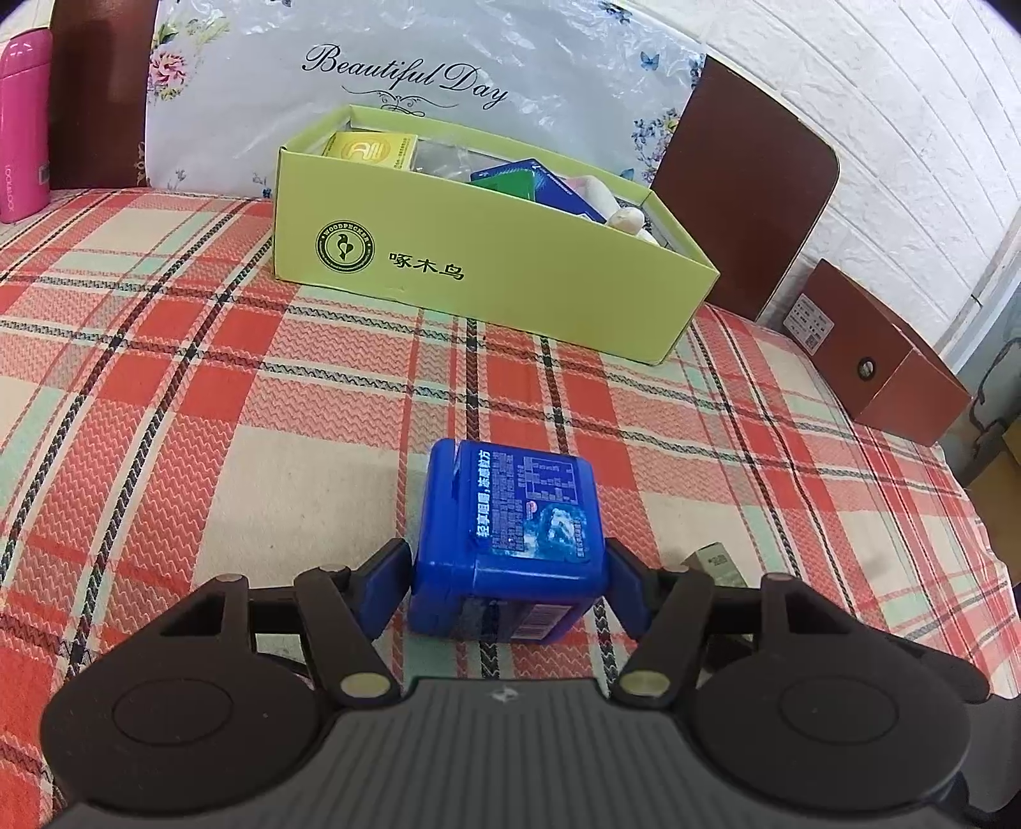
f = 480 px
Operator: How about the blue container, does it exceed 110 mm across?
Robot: No.
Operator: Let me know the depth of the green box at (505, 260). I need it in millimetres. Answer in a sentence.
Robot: Measured from the camera, the green box at (505, 260) is 267 mm away.
